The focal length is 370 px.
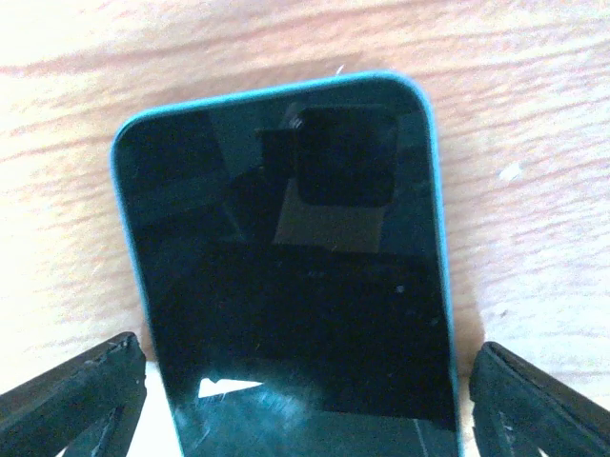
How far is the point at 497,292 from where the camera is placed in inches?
3.66

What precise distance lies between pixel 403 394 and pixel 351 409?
14mm

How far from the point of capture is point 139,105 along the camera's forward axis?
0.292 ft

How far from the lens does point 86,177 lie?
0.303ft

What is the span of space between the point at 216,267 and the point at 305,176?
0.031 m

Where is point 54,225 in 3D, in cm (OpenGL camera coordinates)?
(-6.4, 0.0, -9.5)

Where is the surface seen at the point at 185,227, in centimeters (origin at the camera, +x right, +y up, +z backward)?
(-2.8, 0.0, -8.9)

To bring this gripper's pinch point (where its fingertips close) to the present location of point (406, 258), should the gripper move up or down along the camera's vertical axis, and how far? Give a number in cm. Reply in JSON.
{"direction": "up", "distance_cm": 2.5}

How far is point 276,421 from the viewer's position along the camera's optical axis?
9.8cm

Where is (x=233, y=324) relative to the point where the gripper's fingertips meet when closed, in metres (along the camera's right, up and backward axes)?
(-0.019, 0.008, 0.003)

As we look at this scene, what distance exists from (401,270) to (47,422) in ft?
0.245

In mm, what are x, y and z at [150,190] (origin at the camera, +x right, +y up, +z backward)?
(-36, 8, -88)

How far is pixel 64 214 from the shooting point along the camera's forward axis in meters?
0.094

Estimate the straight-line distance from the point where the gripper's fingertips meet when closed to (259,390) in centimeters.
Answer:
1.6

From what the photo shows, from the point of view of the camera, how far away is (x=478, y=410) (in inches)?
3.50

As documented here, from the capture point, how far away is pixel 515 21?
0.083 meters

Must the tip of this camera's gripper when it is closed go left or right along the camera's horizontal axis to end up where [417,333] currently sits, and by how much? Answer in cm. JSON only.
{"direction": "right", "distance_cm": 2.7}

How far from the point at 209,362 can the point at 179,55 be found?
2.97 inches

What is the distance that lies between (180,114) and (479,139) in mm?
70

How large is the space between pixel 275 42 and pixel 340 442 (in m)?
0.103

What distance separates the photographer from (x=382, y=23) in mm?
84

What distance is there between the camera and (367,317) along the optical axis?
0.092m
